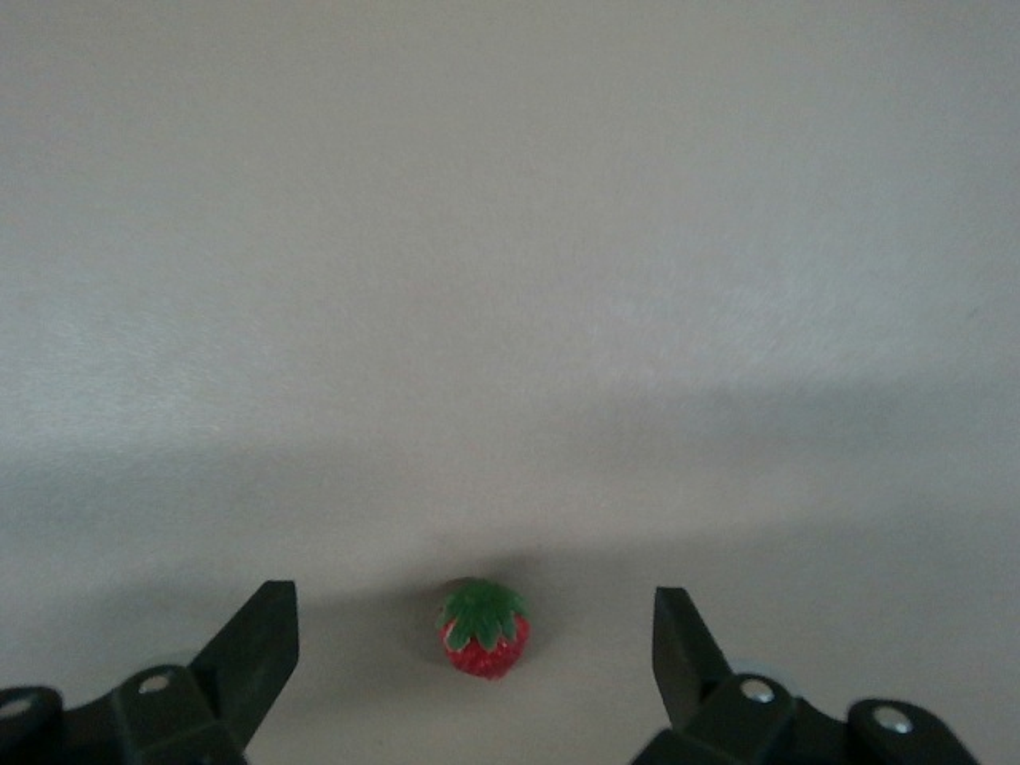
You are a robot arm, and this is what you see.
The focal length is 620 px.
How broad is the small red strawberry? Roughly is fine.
About 29 millimeters, judging by the image.
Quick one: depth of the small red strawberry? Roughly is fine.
Looks like 201 millimeters.
